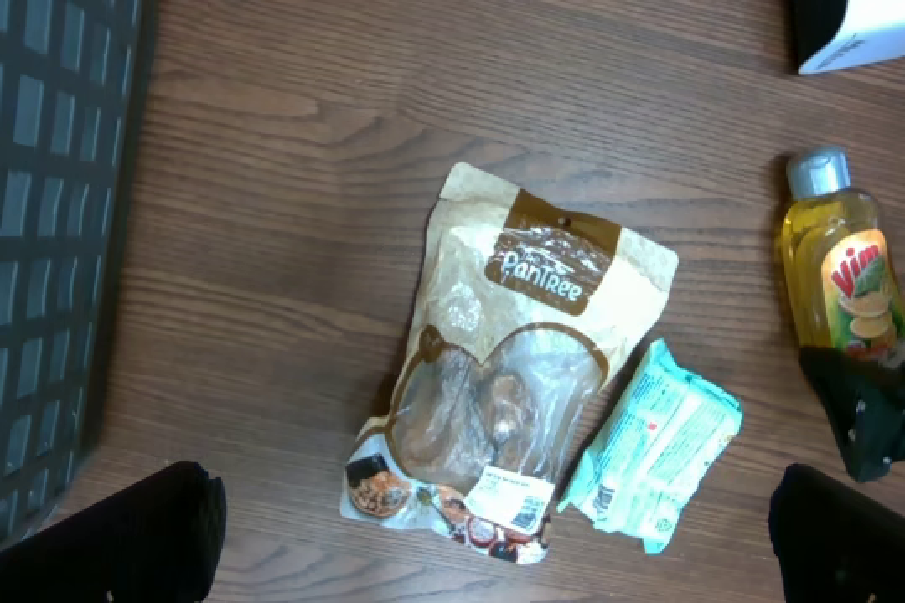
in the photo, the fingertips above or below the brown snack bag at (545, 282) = Below.
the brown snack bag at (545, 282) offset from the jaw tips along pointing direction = 9.4 inches.
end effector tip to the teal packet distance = 10.8 inches.
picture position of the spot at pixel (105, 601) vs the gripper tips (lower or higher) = Lower.
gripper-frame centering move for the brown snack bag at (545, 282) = 1.6 inches to the right and 2.5 inches down.
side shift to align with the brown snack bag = 1.6 inches to the right.
